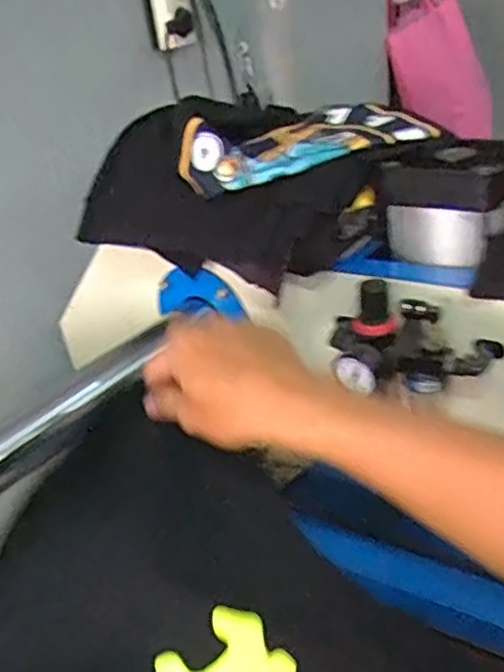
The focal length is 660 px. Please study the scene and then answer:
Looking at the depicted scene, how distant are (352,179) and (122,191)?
0.224 m

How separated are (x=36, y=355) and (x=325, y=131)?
0.508 metres

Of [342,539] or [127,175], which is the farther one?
[127,175]

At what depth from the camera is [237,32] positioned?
1.275 metres

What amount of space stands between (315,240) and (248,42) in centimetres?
80.8

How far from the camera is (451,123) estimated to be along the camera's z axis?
1476mm

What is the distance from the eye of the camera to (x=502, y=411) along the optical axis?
1.865ft

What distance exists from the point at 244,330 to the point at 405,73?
1311mm

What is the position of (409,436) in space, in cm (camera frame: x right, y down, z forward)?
(8.4, 5.4, 34.7)

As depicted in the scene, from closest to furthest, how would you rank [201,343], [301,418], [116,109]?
[301,418] < [201,343] < [116,109]

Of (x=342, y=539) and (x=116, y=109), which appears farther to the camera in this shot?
(x=116, y=109)

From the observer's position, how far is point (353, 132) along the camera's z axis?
2.020ft

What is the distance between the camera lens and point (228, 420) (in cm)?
39.6

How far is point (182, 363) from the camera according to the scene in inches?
16.58

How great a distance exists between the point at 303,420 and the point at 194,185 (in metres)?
0.321

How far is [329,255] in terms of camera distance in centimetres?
61.4

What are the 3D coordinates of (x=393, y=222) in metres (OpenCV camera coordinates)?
(0.130, -0.103, 0.614)

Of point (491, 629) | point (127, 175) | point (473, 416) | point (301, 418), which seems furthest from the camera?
point (127, 175)

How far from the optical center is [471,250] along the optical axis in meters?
0.574

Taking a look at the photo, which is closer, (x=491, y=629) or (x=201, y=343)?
(x=201, y=343)

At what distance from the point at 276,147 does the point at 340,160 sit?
0.077 metres

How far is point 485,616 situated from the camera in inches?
20.67

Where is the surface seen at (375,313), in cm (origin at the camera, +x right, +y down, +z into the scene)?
(10.5, -1.9, 55.9)
